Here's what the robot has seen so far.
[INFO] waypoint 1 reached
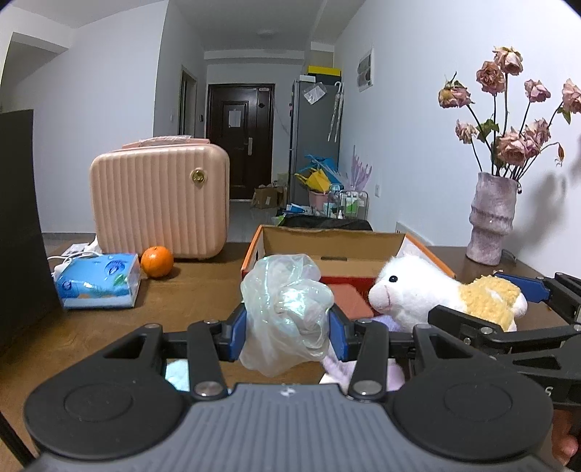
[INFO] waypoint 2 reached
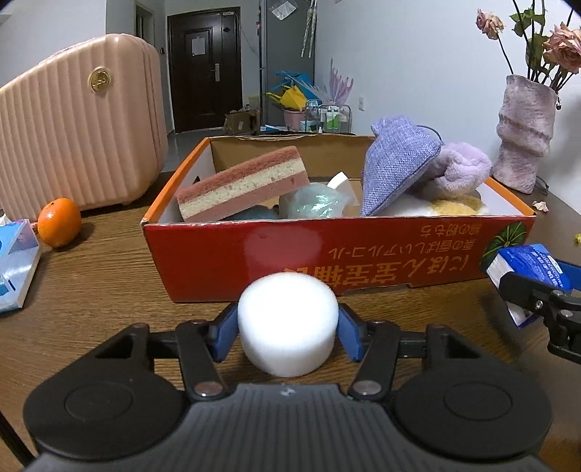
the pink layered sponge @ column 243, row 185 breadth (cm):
3.2
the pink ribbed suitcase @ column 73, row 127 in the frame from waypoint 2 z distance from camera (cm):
22.9
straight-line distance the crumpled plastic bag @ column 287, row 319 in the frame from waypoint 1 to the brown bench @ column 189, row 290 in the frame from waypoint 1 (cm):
35.9
